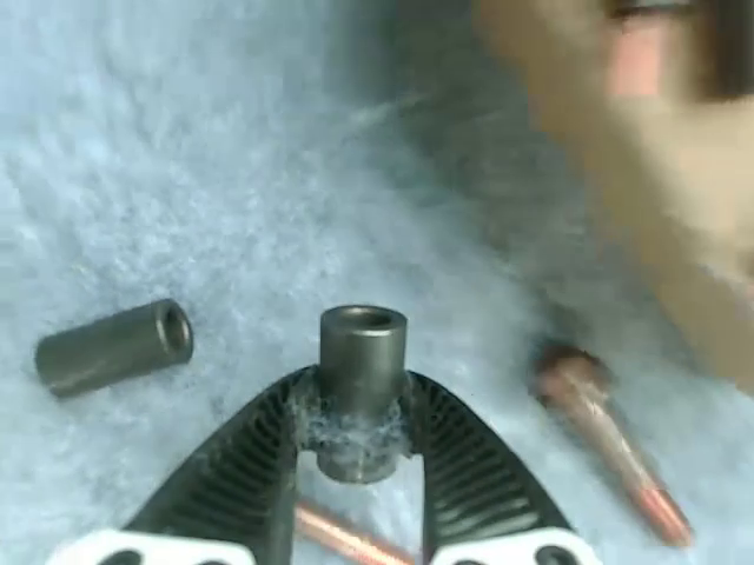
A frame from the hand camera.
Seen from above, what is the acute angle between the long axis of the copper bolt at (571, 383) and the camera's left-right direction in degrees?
58

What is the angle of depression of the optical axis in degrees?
80

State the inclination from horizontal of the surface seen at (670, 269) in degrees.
88

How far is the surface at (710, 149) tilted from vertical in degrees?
89

